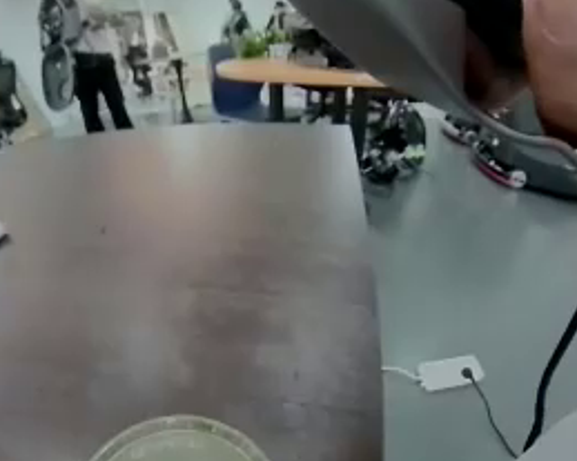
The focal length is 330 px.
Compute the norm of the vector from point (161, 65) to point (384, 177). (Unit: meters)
about 3.10 m
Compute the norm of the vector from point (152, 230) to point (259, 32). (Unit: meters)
about 1.70 m
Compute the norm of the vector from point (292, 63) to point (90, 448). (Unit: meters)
about 1.57 m
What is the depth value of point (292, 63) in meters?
about 1.46 m
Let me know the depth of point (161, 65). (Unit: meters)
about 3.97 m
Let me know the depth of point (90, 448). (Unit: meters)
about 0.14 m
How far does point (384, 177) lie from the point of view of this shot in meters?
about 2.47 m
